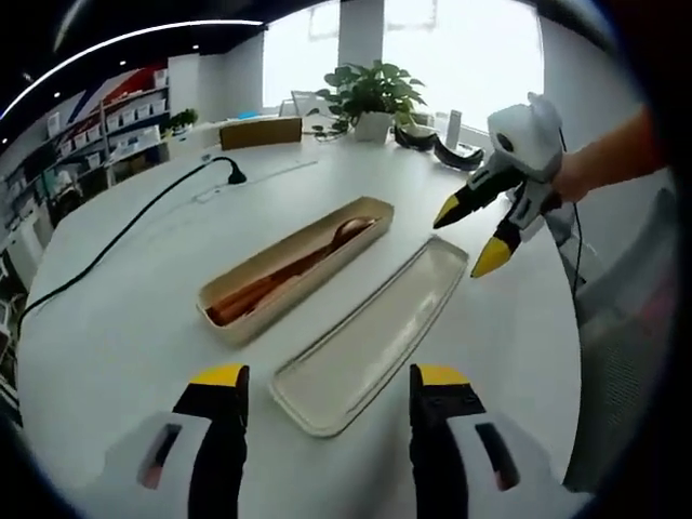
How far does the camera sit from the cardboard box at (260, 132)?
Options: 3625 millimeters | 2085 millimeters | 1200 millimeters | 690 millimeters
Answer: 690 millimeters
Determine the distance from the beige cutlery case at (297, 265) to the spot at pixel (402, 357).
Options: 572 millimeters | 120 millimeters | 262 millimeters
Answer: 120 millimeters
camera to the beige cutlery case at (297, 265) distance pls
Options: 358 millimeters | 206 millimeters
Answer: 206 millimeters
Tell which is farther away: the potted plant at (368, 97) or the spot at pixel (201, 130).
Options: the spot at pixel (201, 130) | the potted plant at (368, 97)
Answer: the spot at pixel (201, 130)
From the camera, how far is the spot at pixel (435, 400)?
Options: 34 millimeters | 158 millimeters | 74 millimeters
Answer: 74 millimeters
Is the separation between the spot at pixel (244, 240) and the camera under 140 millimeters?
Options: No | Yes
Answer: No
